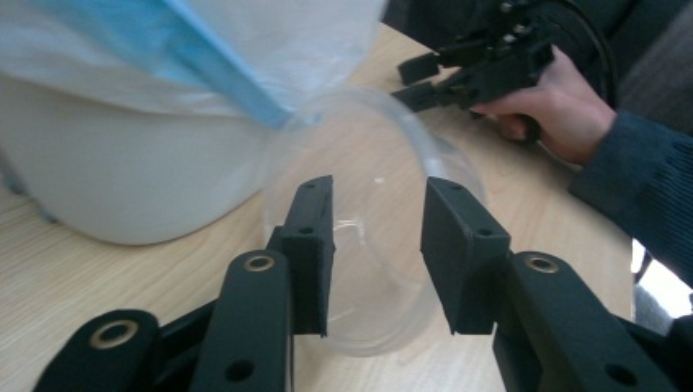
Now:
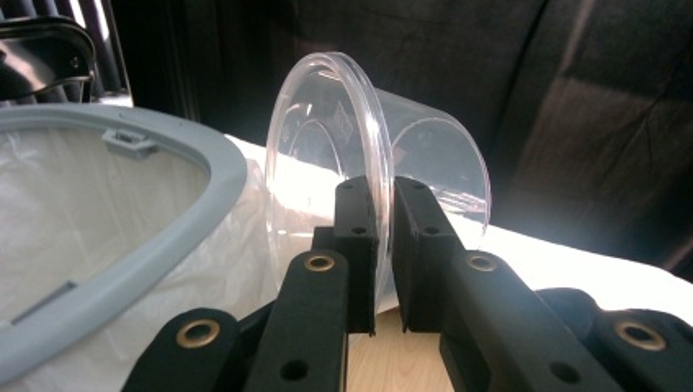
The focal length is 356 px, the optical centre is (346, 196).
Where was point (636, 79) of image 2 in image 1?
out of view
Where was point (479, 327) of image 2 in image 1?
on the gripper
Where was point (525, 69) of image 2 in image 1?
out of view
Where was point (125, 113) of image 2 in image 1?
out of view
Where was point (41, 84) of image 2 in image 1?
out of view
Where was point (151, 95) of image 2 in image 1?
out of view
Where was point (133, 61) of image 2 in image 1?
out of view
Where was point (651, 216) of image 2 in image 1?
out of view
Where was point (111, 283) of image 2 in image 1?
out of view
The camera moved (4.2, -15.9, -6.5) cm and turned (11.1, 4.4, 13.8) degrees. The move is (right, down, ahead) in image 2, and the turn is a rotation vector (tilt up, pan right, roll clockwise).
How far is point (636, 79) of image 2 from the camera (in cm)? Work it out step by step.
Same point in image 1: out of view, so can't triangulate
Depth by eye ≈ 95.6 cm
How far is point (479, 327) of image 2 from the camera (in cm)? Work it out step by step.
Same point in image 1: it moves with the camera, so can't triangulate
Depth by eye ≈ 5.8 cm
